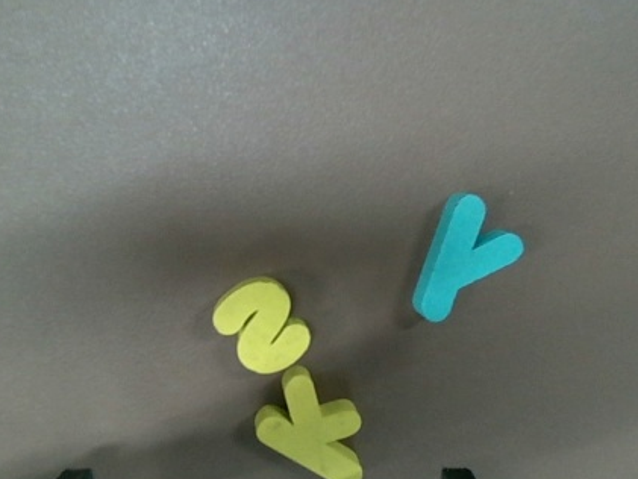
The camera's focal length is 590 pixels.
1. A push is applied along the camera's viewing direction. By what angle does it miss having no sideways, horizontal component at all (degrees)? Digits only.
12
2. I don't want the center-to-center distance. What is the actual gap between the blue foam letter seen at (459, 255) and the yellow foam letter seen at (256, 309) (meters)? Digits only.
0.029
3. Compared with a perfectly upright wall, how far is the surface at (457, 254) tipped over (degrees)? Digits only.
87
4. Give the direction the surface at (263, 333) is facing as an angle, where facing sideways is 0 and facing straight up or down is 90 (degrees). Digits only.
87
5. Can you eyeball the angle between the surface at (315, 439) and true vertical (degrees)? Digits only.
88
